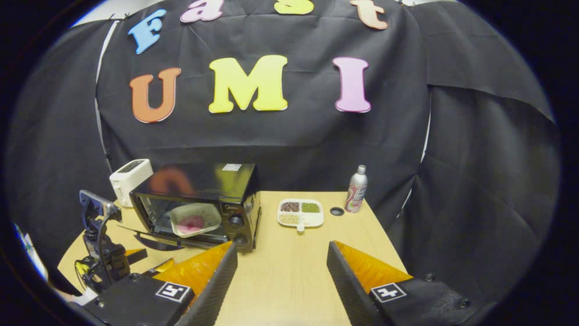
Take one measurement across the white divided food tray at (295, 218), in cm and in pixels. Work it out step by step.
True size ≈ 15.5 cm
Edge pixels: (277, 215), (323, 215)
Size in pixels = 323 - 277 = 46 px
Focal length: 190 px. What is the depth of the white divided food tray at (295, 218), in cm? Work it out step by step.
Depth = focal length * true size / size in pixels = 190 * 15.5 / 46 = 64.0 cm
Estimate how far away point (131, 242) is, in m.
0.42
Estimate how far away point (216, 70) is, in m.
0.66
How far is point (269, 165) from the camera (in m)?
0.83
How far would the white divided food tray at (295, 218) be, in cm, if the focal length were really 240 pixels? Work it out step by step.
Depth = focal length * true size / size in pixels = 240 * 15.5 / 46 = 80.9 cm
